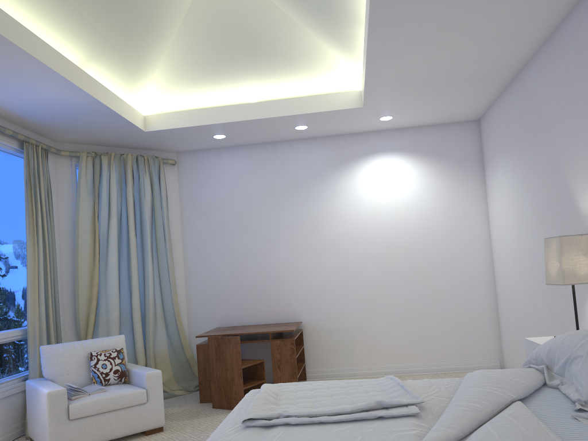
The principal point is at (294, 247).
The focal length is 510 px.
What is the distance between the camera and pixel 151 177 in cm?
519

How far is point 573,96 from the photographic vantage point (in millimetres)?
3039

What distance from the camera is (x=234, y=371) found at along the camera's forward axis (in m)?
4.23

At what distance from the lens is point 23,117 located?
13.3 ft

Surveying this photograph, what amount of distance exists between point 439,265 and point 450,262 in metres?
0.11

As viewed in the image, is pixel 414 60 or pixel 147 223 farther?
pixel 147 223

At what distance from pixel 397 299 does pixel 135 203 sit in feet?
9.24

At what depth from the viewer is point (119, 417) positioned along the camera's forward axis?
3.57 metres

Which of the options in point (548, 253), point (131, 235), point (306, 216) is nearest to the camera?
point (548, 253)

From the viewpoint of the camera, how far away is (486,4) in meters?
2.84

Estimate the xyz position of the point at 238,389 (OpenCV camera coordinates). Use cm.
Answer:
(-46, 117, 421)

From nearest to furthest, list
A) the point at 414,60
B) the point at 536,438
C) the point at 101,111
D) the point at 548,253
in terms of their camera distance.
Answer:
1. the point at 536,438
2. the point at 548,253
3. the point at 414,60
4. the point at 101,111

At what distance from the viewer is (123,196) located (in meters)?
5.03

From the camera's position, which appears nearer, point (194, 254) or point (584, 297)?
point (584, 297)

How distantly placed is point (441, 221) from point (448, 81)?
158cm

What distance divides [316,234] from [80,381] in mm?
2617

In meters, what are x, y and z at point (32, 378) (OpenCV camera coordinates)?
(-2.09, 1.04, 4.06)

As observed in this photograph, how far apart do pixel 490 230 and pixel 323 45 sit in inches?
95.8

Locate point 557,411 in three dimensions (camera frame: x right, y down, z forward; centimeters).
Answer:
(97, 60, 188)

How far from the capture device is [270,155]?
5.38 metres

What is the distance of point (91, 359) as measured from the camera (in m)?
3.84

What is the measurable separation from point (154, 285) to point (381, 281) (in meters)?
2.30

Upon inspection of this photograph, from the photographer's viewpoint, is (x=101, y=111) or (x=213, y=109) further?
(x=213, y=109)
